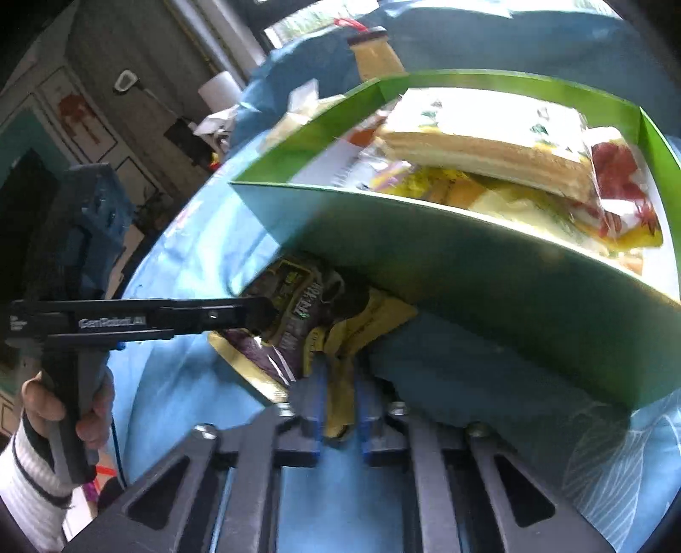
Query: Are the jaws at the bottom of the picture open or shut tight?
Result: They are slightly open, with part of a shiny gold and dark packet between them.
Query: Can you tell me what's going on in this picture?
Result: Hand-held grippers are working with a dark and gold snack packet on a blue cloth, beside a green box filled with packaged food.
Query: distance the spot at 138,211 and the spot at 481,145
Result: 2478 millimetres
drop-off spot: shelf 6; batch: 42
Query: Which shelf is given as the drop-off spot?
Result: The drop-off spot is shelf 6.
Query: How far off is the spot at 464,190 from whoever took this picture?
Result: 105 millimetres
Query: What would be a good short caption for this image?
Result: Grippers handling a snack packet beside a green box
